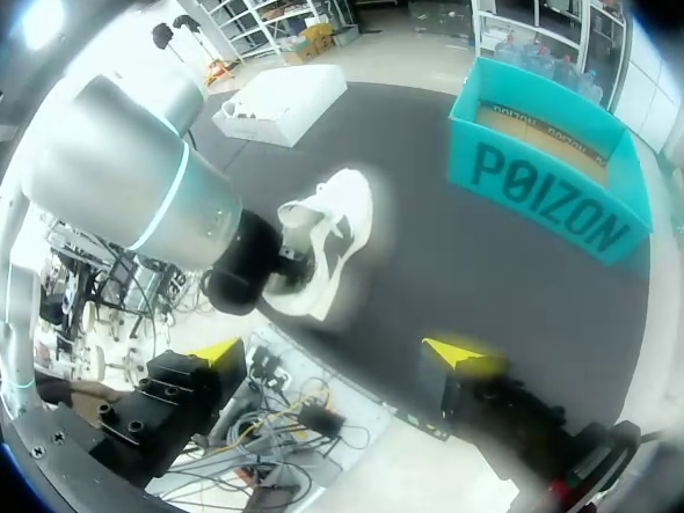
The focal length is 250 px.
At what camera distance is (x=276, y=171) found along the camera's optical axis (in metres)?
0.582

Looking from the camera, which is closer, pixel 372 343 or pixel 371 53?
pixel 372 343

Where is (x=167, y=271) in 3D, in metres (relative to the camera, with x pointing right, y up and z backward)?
(-1.421, -0.127, -1.632)

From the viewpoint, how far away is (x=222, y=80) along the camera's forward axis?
11.250ft

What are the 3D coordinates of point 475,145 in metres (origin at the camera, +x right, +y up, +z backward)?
(0.207, 0.170, -0.308)

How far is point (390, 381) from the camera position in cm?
34.2

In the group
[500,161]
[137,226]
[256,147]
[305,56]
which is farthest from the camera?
[305,56]

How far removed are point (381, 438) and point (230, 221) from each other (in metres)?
1.144

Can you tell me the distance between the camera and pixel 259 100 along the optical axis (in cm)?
62.5

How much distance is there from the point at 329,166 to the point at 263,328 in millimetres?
922

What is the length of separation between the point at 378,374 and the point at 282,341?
33.58 inches

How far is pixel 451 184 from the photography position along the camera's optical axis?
0.426 metres

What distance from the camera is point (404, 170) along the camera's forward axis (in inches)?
18.46

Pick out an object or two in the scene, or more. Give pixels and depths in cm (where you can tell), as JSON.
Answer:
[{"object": "shoe", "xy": [328, 242], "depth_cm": 35.2}, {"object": "shoebox", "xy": [548, 173]}]

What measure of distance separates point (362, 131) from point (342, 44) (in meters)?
3.232

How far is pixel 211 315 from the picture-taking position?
4.689ft

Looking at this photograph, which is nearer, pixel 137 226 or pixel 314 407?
pixel 137 226

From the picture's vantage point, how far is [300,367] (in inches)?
40.45
